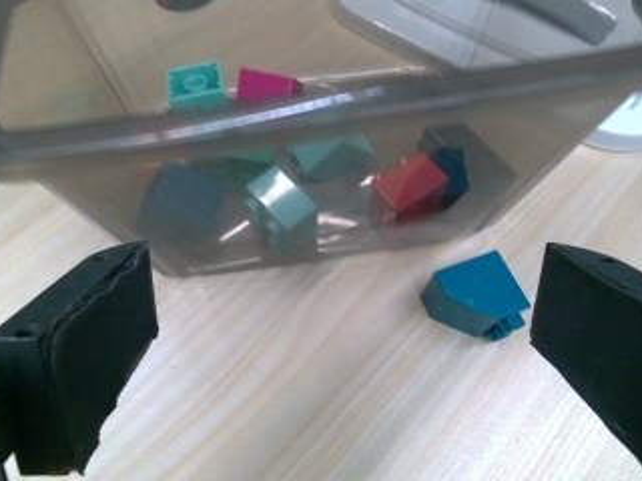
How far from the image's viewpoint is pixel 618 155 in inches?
10.31

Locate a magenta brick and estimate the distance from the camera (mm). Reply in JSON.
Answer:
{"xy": [267, 85], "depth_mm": 236}

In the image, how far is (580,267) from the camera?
84 mm

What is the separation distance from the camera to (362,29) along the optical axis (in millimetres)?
306

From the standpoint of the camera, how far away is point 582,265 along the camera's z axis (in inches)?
3.30

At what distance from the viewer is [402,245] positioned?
23.1cm

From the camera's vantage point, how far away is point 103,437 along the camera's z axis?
0.622ft

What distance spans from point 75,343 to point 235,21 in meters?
0.307

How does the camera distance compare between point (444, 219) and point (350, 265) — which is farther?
point (350, 265)

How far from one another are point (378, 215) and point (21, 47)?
15.3 centimetres

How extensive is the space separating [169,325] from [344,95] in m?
0.154

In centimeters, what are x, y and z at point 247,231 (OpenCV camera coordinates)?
(-3.2, -0.4, 18.8)

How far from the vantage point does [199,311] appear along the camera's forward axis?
217 mm

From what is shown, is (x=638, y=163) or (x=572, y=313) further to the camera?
(x=638, y=163)

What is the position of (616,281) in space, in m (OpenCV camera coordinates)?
(0.051, 0.007, 0.077)

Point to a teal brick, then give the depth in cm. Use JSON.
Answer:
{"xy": [199, 83], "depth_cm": 25.5}

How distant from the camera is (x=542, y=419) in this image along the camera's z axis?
0.196 meters

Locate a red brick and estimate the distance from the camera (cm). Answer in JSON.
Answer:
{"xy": [408, 185], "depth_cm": 17.0}

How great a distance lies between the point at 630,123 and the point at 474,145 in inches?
6.63

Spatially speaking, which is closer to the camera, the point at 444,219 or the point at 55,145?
the point at 55,145
